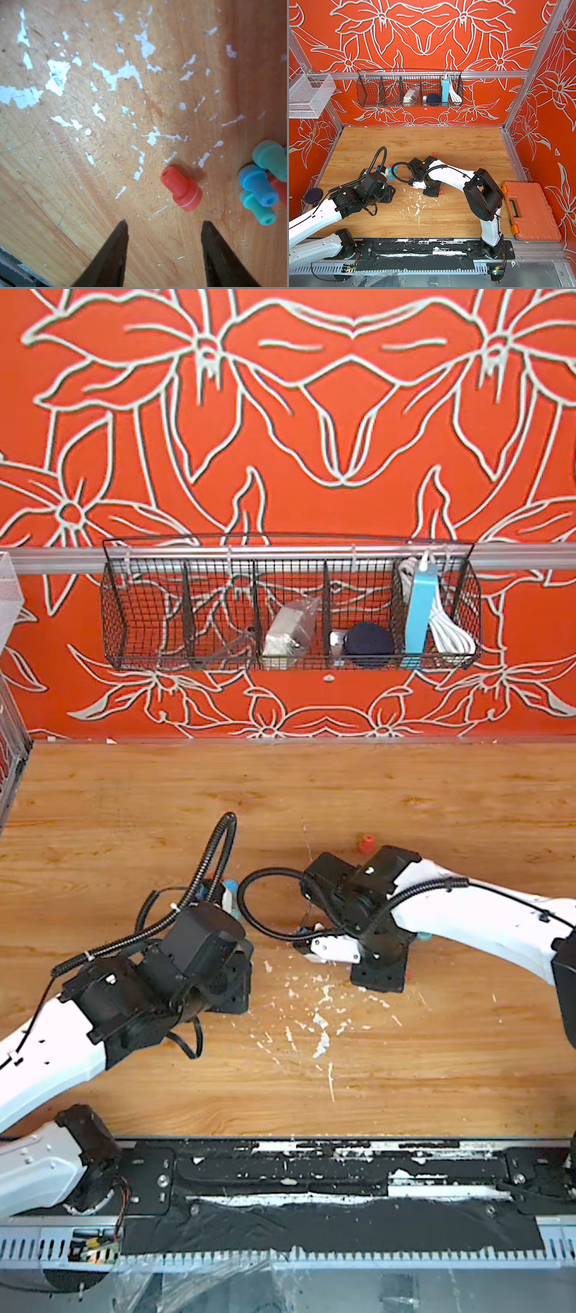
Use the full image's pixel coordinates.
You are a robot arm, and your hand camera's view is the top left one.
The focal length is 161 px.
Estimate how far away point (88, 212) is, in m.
0.170
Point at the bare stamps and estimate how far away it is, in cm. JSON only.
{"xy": [274, 161], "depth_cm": 13.9}
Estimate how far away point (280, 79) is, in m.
0.130
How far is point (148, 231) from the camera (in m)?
0.197
